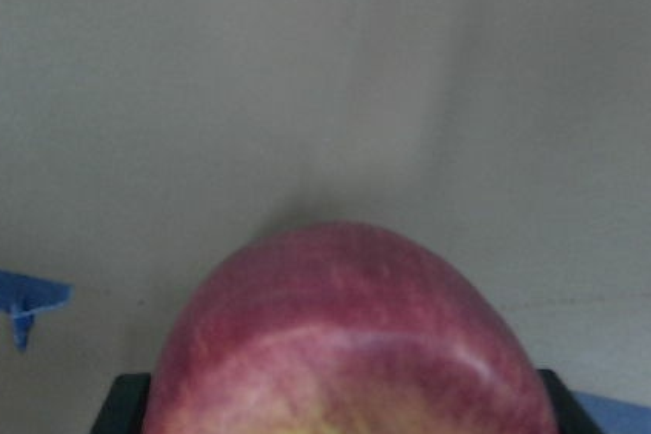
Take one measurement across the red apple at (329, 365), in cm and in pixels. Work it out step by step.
True span ≈ 7.0 cm
Endpoints: (159, 365), (531, 365)
Span in the image = 531 − 159 = 372 px
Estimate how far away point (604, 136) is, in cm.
19.1
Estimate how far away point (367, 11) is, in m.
0.180
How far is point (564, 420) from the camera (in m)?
0.127
